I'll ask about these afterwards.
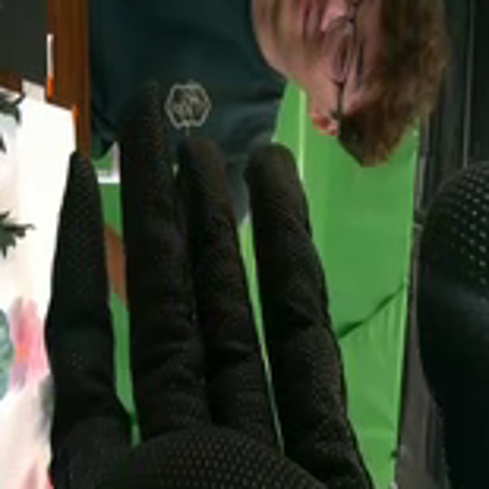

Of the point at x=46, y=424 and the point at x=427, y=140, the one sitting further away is the point at x=427, y=140.
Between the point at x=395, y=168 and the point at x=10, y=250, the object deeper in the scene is the point at x=395, y=168.
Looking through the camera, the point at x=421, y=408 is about 2.75 m away.
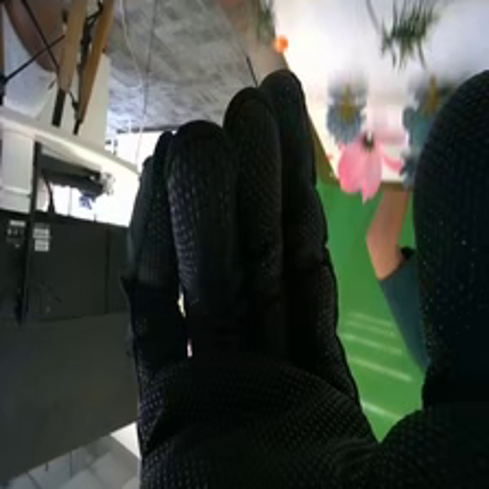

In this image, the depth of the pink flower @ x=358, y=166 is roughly 0.30 m.
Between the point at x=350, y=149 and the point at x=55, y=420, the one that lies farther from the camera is the point at x=55, y=420.
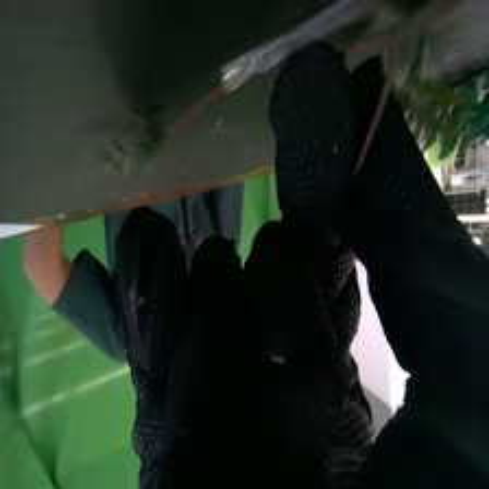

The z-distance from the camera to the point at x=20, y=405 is 1.10 m.
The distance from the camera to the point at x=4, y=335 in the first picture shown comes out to 0.23 m.
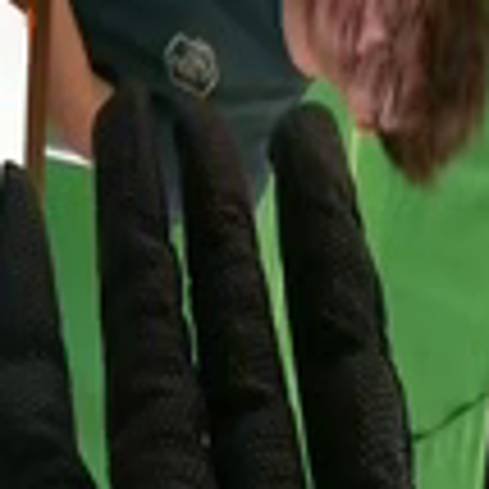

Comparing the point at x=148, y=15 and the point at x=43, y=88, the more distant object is the point at x=148, y=15.
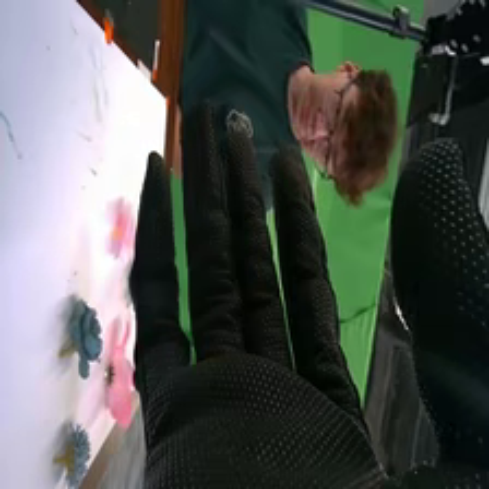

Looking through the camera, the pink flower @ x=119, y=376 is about 0.33 m away.
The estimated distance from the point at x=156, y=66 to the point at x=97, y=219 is 0.19 m.
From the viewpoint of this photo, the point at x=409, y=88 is 1.54 m away.
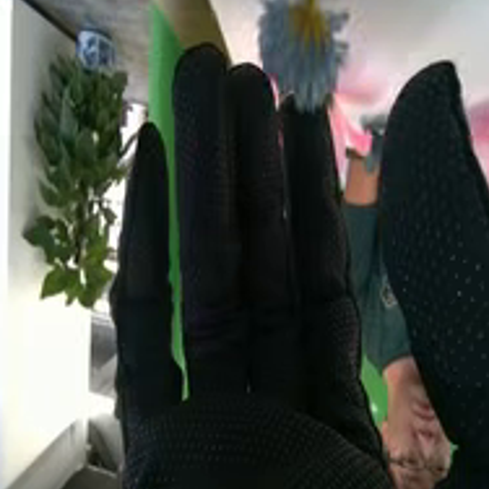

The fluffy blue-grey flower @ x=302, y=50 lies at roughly 0.11 m from the camera.
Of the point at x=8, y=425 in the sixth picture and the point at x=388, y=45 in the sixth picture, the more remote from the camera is the point at x=8, y=425 in the sixth picture.
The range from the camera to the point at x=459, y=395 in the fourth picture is 1.55 m.
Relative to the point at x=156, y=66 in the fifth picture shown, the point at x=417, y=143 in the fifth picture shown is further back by 2.39 m.
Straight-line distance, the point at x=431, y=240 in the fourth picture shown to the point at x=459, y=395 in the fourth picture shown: 0.27 m.
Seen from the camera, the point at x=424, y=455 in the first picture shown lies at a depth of 2.71 m.
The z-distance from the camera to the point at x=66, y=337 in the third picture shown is 1.18 m.
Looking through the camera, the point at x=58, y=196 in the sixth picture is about 2.28 m away.
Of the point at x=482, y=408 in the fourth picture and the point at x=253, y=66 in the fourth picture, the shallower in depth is the point at x=253, y=66 in the fourth picture.
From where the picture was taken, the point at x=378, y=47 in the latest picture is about 0.15 m away.
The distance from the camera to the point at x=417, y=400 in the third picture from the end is 1.54 m.
